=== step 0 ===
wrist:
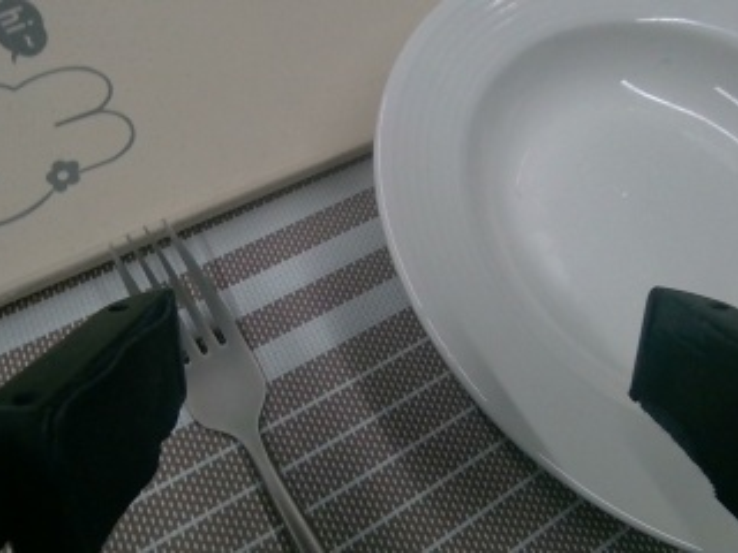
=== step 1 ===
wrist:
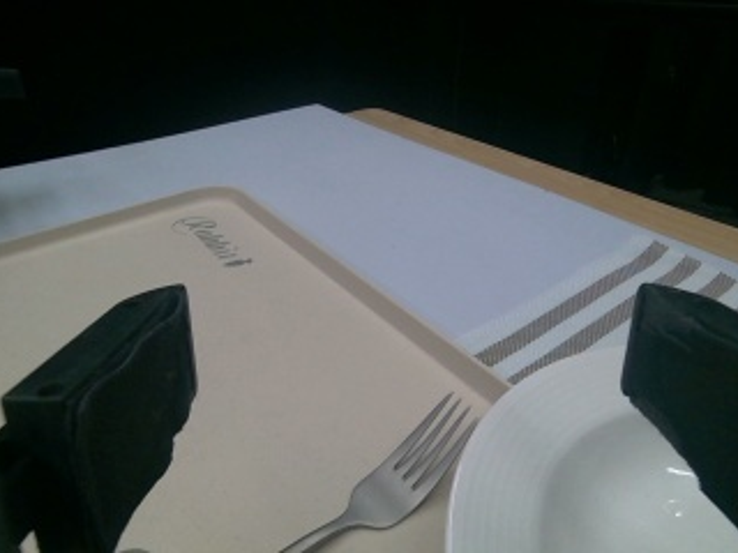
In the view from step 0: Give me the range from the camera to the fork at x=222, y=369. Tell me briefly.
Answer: Roughly 14.9 centimetres from the viewpoint.
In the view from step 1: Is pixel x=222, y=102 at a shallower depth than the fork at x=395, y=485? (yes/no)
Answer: No
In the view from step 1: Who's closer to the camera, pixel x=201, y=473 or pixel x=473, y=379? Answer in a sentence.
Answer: Pixel x=201, y=473 sits closer.
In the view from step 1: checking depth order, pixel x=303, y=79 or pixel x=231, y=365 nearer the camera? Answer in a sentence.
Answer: It's pixel x=231, y=365.
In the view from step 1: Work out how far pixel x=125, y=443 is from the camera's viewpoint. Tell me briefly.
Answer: Maybe 6.6 centimetres.
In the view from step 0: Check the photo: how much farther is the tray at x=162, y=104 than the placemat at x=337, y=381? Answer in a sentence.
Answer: It's 3.0 centimetres farther away.
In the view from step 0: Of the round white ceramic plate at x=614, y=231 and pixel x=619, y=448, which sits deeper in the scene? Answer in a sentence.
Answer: The round white ceramic plate at x=614, y=231 sits farther back.
